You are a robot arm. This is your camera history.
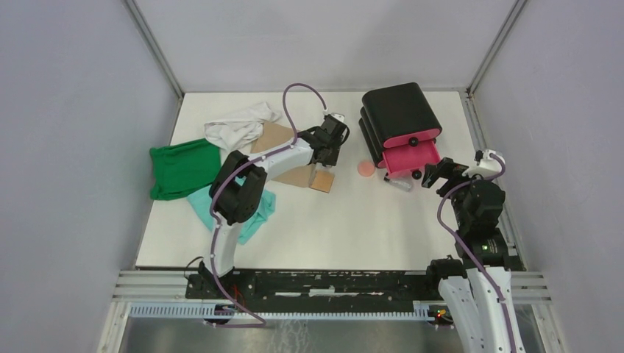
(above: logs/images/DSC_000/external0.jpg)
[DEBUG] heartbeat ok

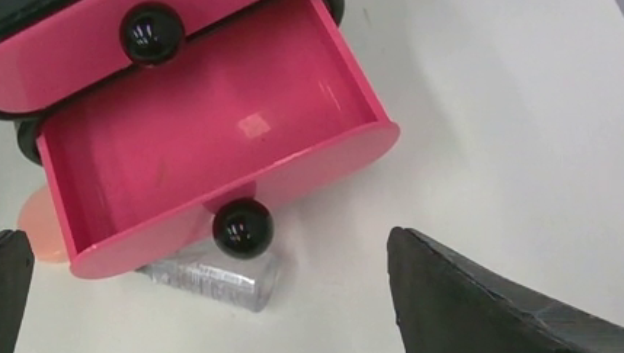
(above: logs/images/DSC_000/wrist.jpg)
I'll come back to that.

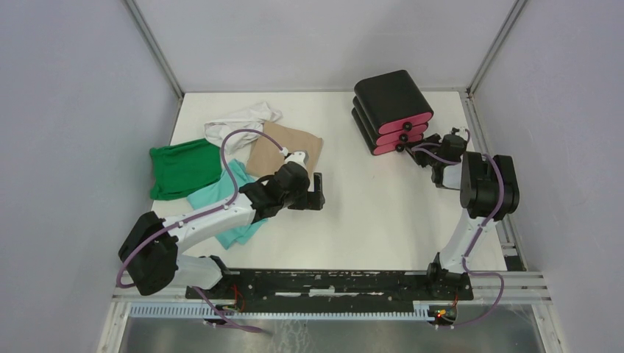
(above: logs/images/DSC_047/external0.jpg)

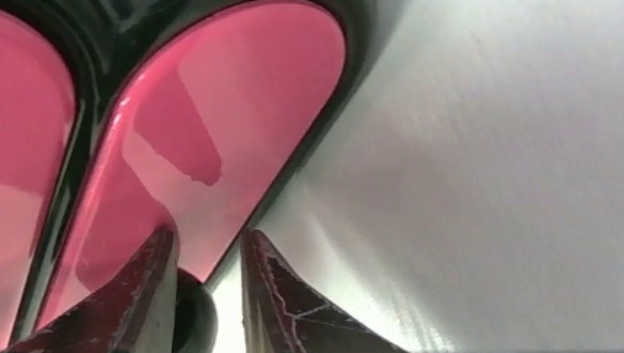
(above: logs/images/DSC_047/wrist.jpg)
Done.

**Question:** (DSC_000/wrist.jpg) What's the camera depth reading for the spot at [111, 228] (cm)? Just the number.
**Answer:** 33.0

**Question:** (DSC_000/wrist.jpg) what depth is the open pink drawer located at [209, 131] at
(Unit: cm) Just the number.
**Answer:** 34.9

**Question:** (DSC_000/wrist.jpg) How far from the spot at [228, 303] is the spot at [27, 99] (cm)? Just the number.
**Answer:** 16.1

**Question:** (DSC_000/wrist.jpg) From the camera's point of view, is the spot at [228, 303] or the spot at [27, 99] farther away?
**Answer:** spot at [228, 303]

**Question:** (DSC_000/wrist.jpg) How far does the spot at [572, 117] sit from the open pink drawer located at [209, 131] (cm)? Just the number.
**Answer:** 21.6

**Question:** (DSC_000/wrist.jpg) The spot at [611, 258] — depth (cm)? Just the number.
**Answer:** 36.2

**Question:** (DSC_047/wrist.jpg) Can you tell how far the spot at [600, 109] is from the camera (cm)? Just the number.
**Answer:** 10.7

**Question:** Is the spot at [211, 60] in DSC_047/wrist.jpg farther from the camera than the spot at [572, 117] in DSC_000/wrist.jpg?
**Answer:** No

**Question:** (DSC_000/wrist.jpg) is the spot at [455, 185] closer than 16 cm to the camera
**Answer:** No

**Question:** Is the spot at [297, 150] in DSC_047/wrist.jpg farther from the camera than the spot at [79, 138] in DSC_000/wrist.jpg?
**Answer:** No

